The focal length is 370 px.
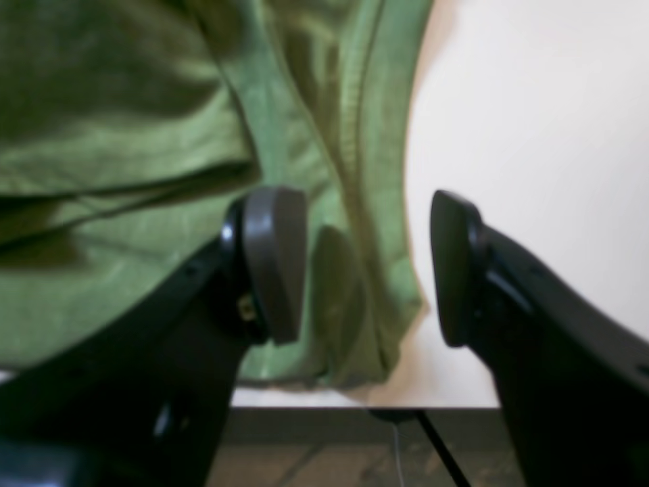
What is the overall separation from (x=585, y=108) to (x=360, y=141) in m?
0.100

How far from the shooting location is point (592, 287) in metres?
0.152

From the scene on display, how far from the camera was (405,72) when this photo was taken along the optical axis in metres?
0.140

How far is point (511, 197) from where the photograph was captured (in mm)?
147

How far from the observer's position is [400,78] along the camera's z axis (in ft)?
0.462

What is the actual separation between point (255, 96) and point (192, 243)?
0.056m

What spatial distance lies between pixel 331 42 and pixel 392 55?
0.024 meters

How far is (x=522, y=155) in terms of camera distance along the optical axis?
5.75 inches

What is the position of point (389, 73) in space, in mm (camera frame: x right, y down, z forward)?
(25, -65, 140)

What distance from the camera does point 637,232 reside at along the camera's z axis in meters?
0.152

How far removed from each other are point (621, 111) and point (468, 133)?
73 mm

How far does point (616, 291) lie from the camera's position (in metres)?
0.153

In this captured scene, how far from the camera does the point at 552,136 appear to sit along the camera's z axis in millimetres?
146

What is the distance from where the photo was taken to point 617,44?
5.73 inches

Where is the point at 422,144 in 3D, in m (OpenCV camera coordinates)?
(0.039, -0.039, 0.144)

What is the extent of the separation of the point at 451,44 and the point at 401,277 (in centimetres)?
9.4

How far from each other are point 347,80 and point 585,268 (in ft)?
0.424

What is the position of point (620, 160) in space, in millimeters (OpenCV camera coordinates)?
(131, -37, 149)
